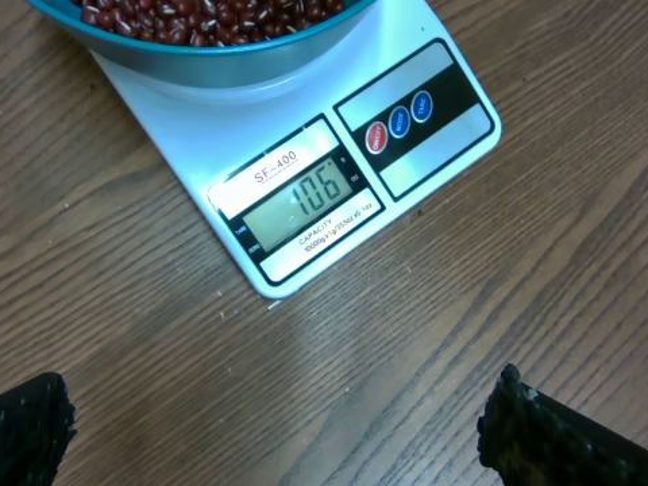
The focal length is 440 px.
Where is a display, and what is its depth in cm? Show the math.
Pixel: (307, 197)
Edge pixels: (254, 234), (342, 173)
Span in pixels = sqrt((342 - 254)**2 + (234 - 173)**2) = 107 px
Physical span ~ 5.1 cm
Depth = focal length * physical span / span in pixels = 440 * 5.1 / 107 = 21.0 cm
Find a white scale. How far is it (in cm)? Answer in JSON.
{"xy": [307, 154], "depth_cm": 20.9}
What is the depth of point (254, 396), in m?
0.216
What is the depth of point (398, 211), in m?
0.216
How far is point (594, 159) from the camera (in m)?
0.243
